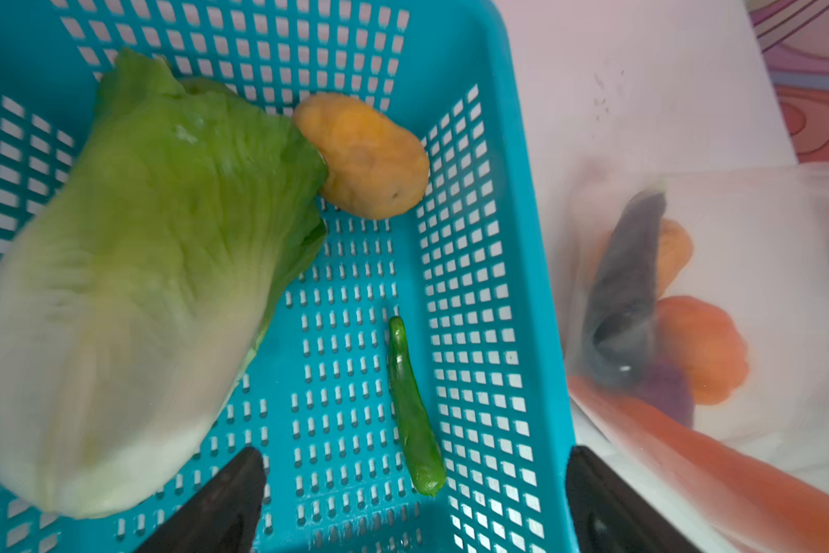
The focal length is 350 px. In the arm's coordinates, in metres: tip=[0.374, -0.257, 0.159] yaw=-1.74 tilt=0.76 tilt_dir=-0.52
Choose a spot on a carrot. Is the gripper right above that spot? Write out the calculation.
Carrot: at (776, 515)
Going straight down, the gripper lands at: (341, 405)
Gap right in the image: about 0.165 m
Gap up in the image: about -0.033 m
Image right, in the arm's axes = (cos(yaw), sin(yaw)) = (cos(-1.74), sin(-1.74)) = (-0.168, -0.986)
Image up, in the arm's axes = (-sin(yaw), cos(yaw)) = (0.986, -0.168)
Move = gap right * image right + gap up * image up = 0.165 * (-0.168, -0.986) + (-0.033) * (0.986, -0.168) = (-0.060, -0.157) m
Target = tip + move = (0.374, -0.257) + (-0.060, -0.157) = (0.314, -0.414) m
Distance to move = sqrt((-0.060)^2 + (-0.157)^2) = 0.168 m
Lined up (within 0.02 m)? 0.168 >= 0.02, so no
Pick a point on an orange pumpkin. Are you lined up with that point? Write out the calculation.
Orange pumpkin: at (700, 339)
Going straight down, the gripper lands at: (341, 405)
Gap right in the image: about 0.242 m
Gap up in the image: about 0.039 m
Image right, in the arm's axes = (cos(yaw), sin(yaw)) = (cos(-1.74), sin(-1.74)) = (-0.168, -0.986)
Image up, in the arm's axes = (-sin(yaw), cos(yaw)) = (0.986, -0.168)
Move = gap right * image right + gap up * image up = 0.242 * (-0.168, -0.986) + 0.039 * (0.986, -0.168) = (-0.002, -0.245) m
Target = tip + move = (0.374, -0.257) + (-0.002, -0.245) = (0.372, -0.502) m
Distance to move = sqrt((-0.002)^2 + (-0.245)^2) = 0.245 m
Lined up (within 0.02 m)? 0.245 >= 0.02, so no
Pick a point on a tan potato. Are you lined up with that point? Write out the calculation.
Tan potato: at (375, 156)
Going straight down, the gripper lands at: (341, 405)
Gap right in the image: about 0.005 m
Gap up in the image: about 0.135 m
Image right, in the arm's axes = (cos(yaw), sin(yaw)) = (cos(-1.74), sin(-1.74)) = (-0.168, -0.986)
Image up, in the arm's axes = (-sin(yaw), cos(yaw)) = (0.986, -0.168)
Move = gap right * image right + gap up * image up = 0.005 * (-0.168, -0.986) + 0.135 * (0.986, -0.168) = (0.132, -0.028) m
Target = tip + move = (0.374, -0.257) + (0.132, -0.028) = (0.506, -0.285) m
Distance to move = sqrt(0.132^2 + (-0.028)^2) = 0.135 m
Lined up (within 0.02 m)? 0.135 >= 0.02, so no
